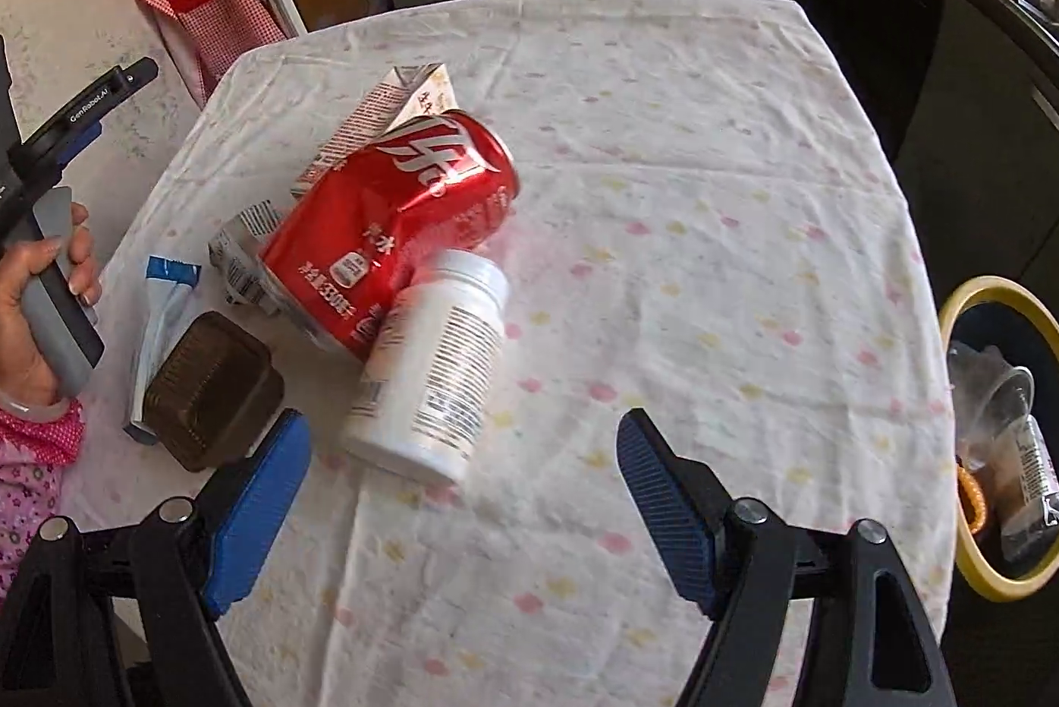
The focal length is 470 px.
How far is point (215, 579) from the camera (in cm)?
5.8
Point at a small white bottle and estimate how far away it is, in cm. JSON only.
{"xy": [414, 421], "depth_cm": 14.1}
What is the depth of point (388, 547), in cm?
15.9
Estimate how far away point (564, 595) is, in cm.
13.5
